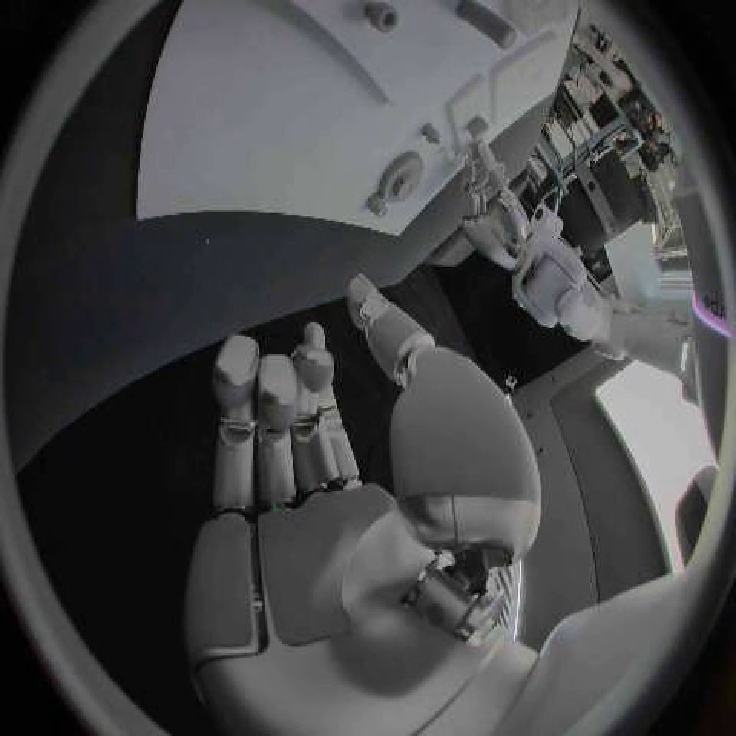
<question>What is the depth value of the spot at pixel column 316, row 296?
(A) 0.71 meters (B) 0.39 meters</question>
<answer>(B) 0.39 meters</answer>
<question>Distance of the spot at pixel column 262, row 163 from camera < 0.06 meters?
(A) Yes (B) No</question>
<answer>(B) No</answer>
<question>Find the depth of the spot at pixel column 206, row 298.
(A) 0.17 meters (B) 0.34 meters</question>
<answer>(A) 0.17 meters</answer>
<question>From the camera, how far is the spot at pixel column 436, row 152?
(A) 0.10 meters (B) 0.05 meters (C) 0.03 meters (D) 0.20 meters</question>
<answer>(D) 0.20 meters</answer>
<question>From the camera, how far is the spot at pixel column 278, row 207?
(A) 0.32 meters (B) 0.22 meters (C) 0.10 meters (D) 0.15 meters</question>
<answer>(D) 0.15 meters</answer>
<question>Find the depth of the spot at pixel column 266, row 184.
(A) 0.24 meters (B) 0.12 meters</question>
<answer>(B) 0.12 meters</answer>
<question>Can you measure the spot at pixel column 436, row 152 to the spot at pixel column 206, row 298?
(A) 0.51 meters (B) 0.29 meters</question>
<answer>(B) 0.29 meters</answer>
